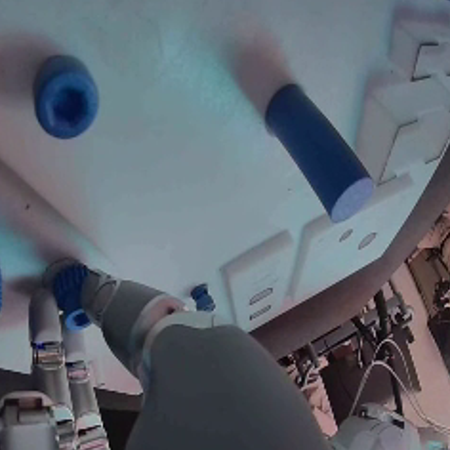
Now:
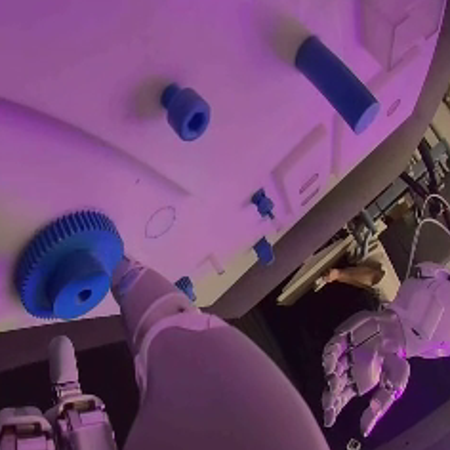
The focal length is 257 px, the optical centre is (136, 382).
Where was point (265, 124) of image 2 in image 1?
[216, 192]
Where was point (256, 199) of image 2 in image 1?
[196, 293]
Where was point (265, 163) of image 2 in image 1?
[214, 254]
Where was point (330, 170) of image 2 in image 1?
[287, 291]
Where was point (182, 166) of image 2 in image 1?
[81, 201]
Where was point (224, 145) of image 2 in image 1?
[151, 196]
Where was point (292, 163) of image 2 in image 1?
[245, 264]
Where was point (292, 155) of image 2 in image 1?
[247, 255]
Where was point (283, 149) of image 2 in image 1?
[237, 244]
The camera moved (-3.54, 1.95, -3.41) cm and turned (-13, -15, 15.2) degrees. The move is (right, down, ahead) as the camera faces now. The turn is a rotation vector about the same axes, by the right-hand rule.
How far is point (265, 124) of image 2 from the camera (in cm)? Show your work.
In image 1: (216, 192)
Lens distortion: too large to triangulate
Depth by eye ≈ 10.0 cm
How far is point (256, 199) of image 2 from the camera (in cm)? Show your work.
In image 1: (196, 293)
Lens distortion: too large to triangulate
Depth by eye ≈ 17.7 cm
